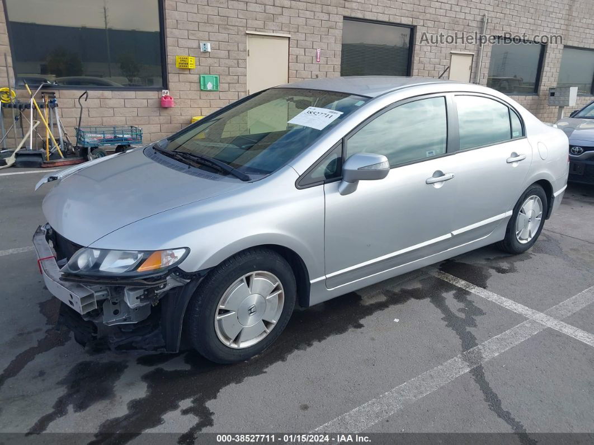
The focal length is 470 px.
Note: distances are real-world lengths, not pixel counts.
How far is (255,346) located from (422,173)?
1666 mm

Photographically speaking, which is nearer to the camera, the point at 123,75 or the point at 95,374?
the point at 95,374

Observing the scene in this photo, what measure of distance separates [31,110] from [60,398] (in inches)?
269

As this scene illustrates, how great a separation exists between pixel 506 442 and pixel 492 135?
8.32 ft

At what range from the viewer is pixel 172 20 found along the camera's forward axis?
9.13 metres

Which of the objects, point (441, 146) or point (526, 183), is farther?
point (526, 183)

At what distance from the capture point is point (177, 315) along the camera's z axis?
2510mm

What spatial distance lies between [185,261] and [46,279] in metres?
0.85

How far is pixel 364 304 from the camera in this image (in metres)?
3.65

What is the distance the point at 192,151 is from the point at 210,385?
5.29 feet

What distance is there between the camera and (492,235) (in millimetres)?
4195

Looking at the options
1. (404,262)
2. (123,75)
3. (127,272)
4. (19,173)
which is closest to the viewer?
(127,272)

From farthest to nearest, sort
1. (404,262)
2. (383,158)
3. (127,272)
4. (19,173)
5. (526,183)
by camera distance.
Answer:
1. (19,173)
2. (526,183)
3. (404,262)
4. (383,158)
5. (127,272)

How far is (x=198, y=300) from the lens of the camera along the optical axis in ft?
8.34

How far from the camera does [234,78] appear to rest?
1012 cm

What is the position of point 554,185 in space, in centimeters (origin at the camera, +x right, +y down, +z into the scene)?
(249, -36, 457)

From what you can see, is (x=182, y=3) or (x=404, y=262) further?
(x=182, y=3)

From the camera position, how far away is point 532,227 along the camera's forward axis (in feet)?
15.1

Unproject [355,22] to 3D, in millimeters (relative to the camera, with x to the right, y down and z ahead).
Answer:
(1446, -4953, 11688)

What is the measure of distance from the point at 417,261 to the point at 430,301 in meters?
0.37

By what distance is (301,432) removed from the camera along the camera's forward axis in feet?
7.73

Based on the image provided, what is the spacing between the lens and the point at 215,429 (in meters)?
2.36

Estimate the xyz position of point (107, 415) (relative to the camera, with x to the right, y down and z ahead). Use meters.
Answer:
(-0.97, 0.99, 2.43)
